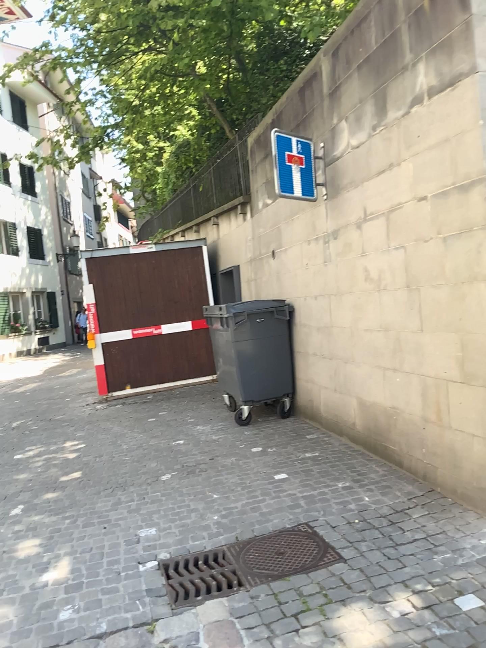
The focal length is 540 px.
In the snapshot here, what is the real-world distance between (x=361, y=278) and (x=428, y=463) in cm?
151

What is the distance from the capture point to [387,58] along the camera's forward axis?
3732 mm

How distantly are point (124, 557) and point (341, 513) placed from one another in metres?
1.32

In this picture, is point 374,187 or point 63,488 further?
point 63,488

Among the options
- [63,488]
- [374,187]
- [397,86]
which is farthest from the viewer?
[63,488]

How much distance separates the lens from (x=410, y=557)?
8.98 feet

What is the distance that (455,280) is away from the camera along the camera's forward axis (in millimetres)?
3176

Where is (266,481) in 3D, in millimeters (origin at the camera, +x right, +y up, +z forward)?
(163, -1189, 4039)

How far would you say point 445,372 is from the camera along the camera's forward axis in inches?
131

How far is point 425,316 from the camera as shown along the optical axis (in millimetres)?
3490

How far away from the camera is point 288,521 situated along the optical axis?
3.32 metres

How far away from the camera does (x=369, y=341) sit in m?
4.27

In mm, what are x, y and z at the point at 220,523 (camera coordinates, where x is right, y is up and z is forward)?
(-150, -1274, 3406)

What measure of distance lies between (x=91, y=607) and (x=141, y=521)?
96cm

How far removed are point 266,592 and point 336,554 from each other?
47 centimetres

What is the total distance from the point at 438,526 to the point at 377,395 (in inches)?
52.2

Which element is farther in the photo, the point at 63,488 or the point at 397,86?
the point at 63,488

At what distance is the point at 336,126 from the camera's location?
4.60m

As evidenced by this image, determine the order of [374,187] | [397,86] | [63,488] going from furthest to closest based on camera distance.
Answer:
[63,488] → [374,187] → [397,86]

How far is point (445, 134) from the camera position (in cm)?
318

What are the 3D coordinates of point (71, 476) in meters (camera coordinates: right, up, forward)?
(-1.47, -1.31, 4.58)

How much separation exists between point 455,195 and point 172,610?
8.77ft

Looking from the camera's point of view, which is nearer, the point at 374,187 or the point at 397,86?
the point at 397,86
